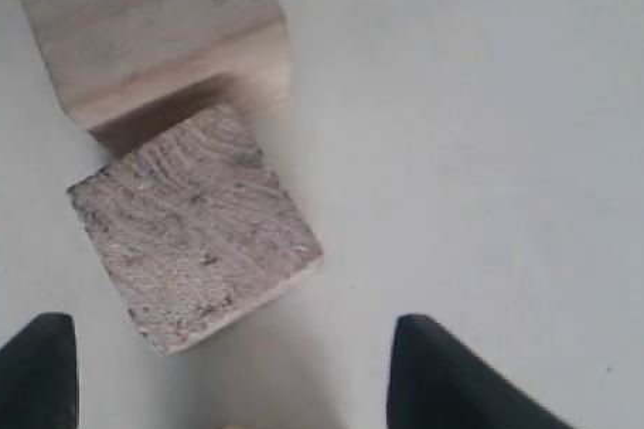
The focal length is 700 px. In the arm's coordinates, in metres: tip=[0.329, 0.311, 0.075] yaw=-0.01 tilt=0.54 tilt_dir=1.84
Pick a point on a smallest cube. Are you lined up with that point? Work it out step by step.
Smallest cube: at (200, 237)
Going straight down, the gripper lands at: (274, 324)
Gap right in the picture: about -0.015 m
Gap up in the picture: about 0.023 m
Picture right, in the arm's axes = (cos(yaw), sin(yaw)) = (cos(-0.01), sin(-0.01)) = (1.000, -0.010)
Picture up, in the arm's axes = (-sin(yaw), cos(yaw)) = (0.010, 1.000)
Move = gap right * picture right + gap up * picture up = -0.015 * (1.000, -0.010) + 0.023 * (0.010, 1.000) = (-0.015, 0.023) m
Goal = tip + move = (0.329, 0.311) + (-0.015, 0.023) = (0.314, 0.334) m
Distance to move = sqrt((-0.015)^2 + 0.023^2) = 0.027 m
Lined up (within 0.02 m)? 0.027 >= 0.02, so no
